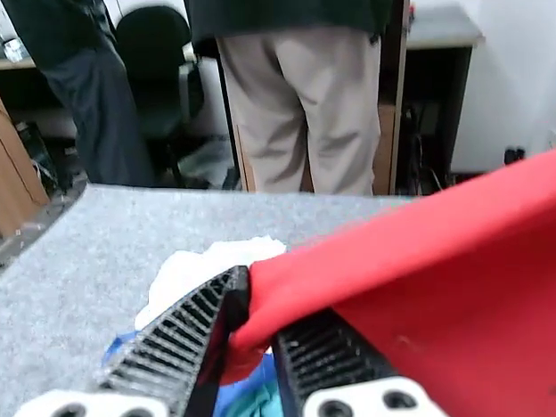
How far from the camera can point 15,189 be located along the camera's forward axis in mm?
1989

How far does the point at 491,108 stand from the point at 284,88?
2.766 ft

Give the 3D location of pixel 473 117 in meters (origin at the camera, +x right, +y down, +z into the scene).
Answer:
(0.672, -0.314, 1.418)

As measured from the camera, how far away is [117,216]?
0.722m

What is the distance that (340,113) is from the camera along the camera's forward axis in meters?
0.889

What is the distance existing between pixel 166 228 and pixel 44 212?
1747 mm

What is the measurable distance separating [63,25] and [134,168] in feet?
1.856

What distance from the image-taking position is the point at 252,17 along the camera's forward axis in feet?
2.562

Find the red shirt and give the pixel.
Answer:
(420, 290)

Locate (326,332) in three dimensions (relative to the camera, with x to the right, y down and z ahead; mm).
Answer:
(12, 30, 98)

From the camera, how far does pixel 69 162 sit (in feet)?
8.123

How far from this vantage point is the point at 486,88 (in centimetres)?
135.4

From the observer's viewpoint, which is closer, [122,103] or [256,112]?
[256,112]

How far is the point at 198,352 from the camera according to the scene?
0.090 meters

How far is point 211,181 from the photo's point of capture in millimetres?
2075

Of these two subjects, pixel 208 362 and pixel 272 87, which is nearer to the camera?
pixel 208 362

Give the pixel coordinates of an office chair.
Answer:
(157, 77)

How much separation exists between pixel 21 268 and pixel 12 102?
218.3cm
